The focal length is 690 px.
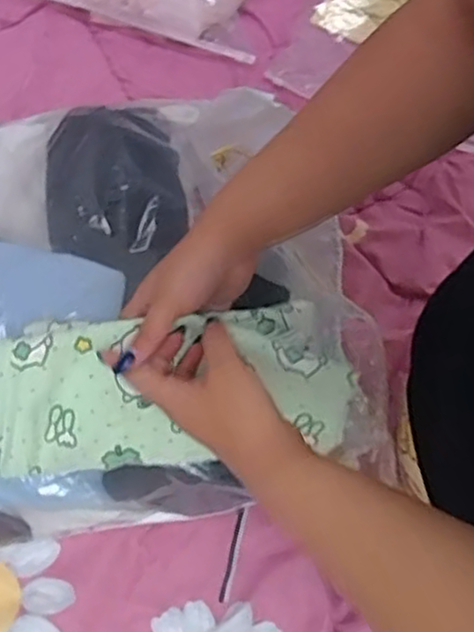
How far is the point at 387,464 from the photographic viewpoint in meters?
0.604

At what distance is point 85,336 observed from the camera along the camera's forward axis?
49.3 centimetres

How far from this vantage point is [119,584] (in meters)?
0.680

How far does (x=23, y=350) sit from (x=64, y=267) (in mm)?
132

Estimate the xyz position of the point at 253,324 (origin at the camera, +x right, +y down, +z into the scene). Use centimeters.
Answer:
(1.0, 0.4, 52.4)

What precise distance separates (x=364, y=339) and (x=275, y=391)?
0.123 m

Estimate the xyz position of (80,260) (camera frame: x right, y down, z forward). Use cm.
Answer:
(-14.1, -5.0, 60.6)

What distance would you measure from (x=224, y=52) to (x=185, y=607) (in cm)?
59.9

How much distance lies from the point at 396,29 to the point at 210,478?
1.203ft

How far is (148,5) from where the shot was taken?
0.775 m

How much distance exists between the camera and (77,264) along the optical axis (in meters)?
0.604

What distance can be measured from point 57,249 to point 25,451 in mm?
182

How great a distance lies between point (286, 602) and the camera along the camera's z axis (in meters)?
0.691

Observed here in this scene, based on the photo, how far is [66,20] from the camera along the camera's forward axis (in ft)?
2.769

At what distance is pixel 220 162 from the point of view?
668 millimetres

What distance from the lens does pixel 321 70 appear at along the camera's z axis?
82.1 centimetres

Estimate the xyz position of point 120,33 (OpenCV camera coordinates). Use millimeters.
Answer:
(-149, -362, 835)
